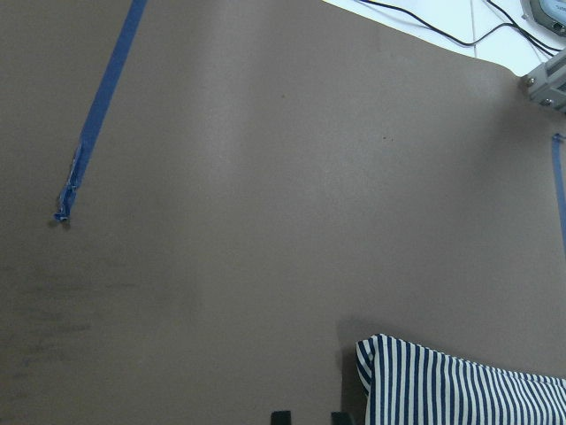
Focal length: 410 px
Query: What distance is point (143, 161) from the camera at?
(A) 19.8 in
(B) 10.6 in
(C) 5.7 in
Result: B
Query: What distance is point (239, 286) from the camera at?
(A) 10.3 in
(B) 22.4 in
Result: A
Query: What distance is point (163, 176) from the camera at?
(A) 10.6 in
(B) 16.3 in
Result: A
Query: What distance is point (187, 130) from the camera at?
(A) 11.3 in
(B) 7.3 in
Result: A
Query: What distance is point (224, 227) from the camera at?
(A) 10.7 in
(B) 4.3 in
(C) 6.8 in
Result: A
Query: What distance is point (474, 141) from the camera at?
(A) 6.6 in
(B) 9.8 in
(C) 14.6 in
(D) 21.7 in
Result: C
